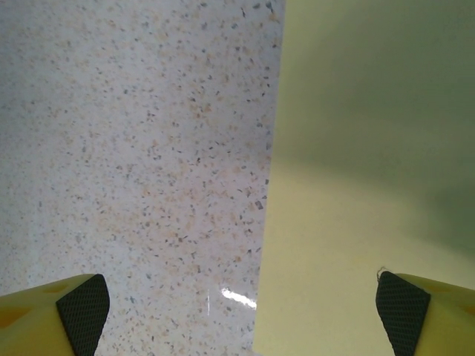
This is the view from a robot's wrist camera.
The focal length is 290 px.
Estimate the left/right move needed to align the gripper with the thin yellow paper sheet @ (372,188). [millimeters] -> My estimate is 54 mm to the right.
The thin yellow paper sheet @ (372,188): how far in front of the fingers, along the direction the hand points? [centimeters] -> Approx. 3.8 cm.
